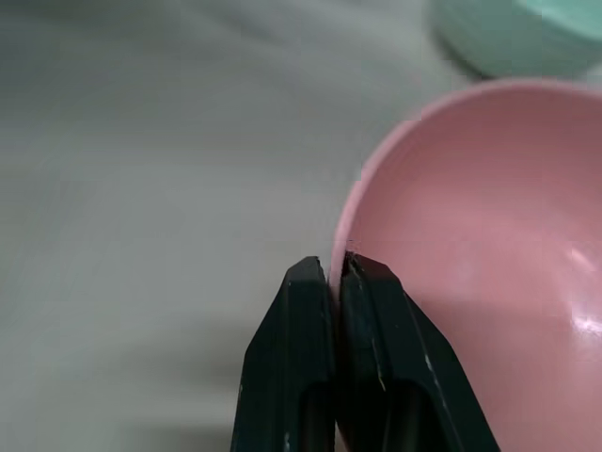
relative depth the pink bowl near (470, 245) wrt the spot at (471, 412) (cm) ... 7.1
farther from camera (the spot at (181, 434) vs the spot at (490, 286)) ... spot at (490, 286)
the spot at (114, 434) distance from viewpoint (cm) ... 9.8
depth of the spot at (586, 342) (cm) ... 13.2
